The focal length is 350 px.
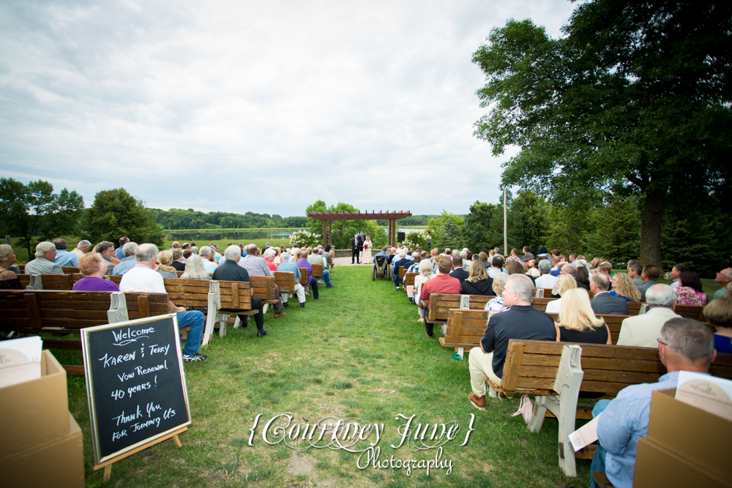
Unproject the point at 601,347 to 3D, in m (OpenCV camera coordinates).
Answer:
(1.96, 0.87, 2.91)

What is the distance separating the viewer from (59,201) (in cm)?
4666

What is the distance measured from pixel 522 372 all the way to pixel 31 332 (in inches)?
238

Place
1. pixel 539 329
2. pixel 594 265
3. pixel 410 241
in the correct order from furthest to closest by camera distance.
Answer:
pixel 410 241 > pixel 594 265 > pixel 539 329

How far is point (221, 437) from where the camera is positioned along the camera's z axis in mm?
3174

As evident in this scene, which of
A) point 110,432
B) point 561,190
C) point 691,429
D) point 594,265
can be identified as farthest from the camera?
point 561,190

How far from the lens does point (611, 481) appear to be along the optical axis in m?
2.17

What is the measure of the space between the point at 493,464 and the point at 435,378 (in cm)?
166

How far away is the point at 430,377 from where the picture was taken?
4.65 metres

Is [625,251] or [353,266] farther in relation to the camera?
[625,251]

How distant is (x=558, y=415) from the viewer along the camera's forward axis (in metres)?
3.02

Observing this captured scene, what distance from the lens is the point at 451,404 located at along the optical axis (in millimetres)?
3908

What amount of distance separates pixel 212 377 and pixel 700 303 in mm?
7505

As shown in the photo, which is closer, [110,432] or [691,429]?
[691,429]

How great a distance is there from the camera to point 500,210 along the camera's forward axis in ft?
145

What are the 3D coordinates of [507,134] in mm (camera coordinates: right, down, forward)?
(7193, -5576, 17703)

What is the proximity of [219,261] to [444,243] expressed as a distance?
42.4m

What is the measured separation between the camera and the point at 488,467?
291cm

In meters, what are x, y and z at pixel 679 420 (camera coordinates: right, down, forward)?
(1.30, 0.73, 1.44)

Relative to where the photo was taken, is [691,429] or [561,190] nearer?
[691,429]

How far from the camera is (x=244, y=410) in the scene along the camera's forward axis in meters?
3.66

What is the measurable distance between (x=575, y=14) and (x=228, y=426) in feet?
63.2

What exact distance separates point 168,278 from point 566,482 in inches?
232
